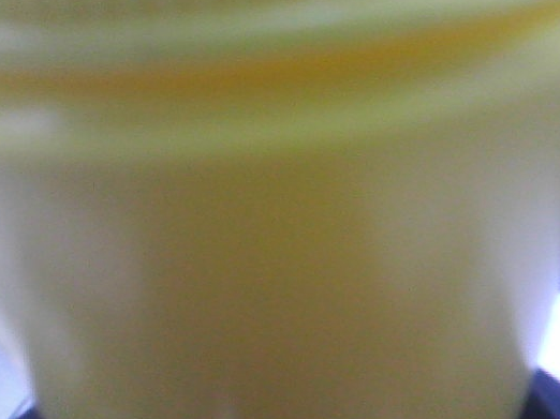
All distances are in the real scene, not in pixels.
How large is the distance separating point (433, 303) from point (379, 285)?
0.02 m

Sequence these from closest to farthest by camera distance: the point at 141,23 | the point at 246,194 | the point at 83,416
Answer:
the point at 83,416, the point at 246,194, the point at 141,23

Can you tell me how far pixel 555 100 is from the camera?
0.865 ft

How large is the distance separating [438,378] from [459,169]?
50 millimetres

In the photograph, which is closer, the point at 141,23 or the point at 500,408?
the point at 500,408

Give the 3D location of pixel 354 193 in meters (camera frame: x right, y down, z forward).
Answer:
(0.015, -0.003, 0.106)

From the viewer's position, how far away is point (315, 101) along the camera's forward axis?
13.0 cm

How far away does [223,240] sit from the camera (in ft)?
0.33

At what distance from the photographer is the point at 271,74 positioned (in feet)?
0.46

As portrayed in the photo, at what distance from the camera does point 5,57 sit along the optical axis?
0.498 ft

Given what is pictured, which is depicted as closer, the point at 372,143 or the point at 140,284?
the point at 140,284

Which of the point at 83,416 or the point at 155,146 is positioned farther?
the point at 155,146

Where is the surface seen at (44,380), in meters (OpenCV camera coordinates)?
(-0.040, 0.029, 0.091)

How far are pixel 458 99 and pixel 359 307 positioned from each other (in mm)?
99

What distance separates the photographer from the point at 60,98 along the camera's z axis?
140 millimetres

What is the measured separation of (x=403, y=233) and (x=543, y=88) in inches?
7.69

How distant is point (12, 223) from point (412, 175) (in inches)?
3.38

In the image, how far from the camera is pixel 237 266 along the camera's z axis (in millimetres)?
98

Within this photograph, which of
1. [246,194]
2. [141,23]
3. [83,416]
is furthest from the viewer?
[141,23]

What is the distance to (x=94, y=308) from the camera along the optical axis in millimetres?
95

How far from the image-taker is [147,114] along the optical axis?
0.13 metres

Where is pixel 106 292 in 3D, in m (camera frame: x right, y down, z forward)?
(-0.031, 0.015, 0.095)

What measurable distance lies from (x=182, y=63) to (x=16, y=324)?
0.08m
